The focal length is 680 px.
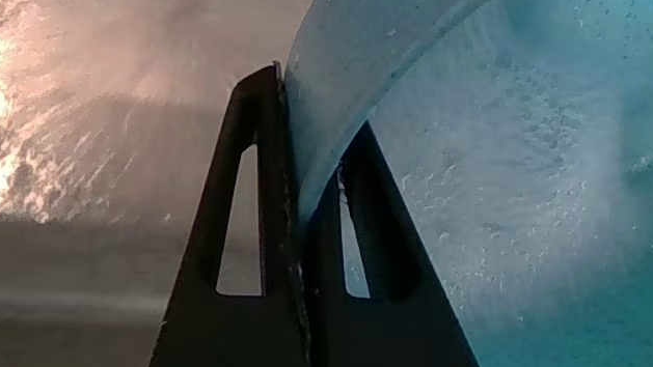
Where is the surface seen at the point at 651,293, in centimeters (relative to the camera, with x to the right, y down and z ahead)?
(8.0, 2.7, 18.7)

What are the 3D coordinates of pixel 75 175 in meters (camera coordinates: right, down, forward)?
(-0.121, -0.003, 0.312)

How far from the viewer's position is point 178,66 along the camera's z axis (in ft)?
1.024

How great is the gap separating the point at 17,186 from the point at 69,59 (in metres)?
0.066

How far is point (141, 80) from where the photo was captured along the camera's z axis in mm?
307

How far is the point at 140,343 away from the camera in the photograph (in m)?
0.346

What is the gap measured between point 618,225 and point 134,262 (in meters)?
0.236

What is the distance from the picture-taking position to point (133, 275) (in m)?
0.349

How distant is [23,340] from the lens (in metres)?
0.319

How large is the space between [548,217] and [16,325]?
0.259 m

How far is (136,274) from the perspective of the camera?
34.9 centimetres

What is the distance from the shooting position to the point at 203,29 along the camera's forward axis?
309 mm

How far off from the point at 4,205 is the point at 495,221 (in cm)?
22.6

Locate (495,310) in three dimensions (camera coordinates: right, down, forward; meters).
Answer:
(0.043, 0.033, 0.188)

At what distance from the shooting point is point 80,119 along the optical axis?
302 mm

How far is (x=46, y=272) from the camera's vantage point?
0.326 m

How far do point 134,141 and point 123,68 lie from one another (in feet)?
0.122
